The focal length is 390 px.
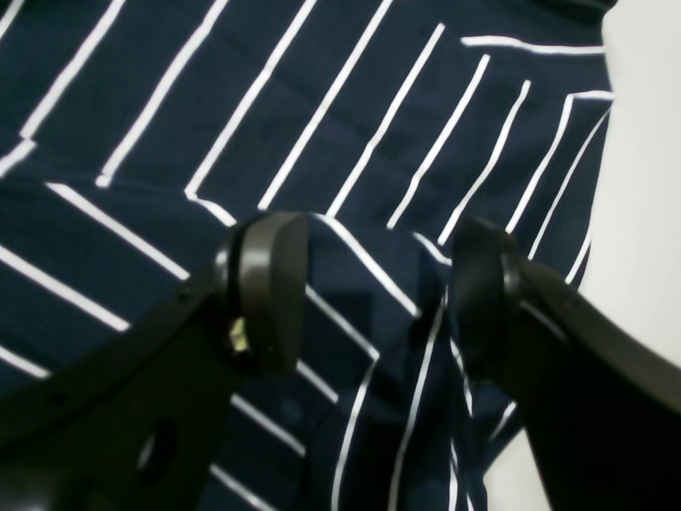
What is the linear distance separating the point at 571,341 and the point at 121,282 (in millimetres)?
157

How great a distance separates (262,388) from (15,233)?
0.108 metres

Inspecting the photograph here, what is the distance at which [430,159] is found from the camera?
18.6cm

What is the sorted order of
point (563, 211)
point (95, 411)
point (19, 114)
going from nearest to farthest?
point (95, 411), point (19, 114), point (563, 211)

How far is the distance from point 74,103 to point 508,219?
0.196 metres

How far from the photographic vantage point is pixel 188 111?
0.160 metres

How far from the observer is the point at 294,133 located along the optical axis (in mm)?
171

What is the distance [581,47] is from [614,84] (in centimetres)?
3.4

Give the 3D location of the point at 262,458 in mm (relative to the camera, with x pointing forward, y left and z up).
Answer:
(175, 34, -90)

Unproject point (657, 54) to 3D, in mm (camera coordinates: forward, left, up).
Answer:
(221, -195, 124)

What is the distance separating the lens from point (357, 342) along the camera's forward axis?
0.180 meters

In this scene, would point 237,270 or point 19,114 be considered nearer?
point 237,270

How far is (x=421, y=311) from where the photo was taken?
18.3cm

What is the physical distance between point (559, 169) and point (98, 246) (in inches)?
8.73

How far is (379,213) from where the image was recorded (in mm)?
182

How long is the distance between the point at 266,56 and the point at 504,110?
0.118 m

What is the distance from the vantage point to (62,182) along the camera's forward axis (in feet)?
0.497

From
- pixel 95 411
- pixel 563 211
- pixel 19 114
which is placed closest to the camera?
pixel 95 411

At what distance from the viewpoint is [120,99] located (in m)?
0.153

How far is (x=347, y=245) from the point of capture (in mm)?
177

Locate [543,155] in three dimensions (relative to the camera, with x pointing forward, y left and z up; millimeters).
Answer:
(200, -110, 54)

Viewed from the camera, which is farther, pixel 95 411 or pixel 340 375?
pixel 340 375
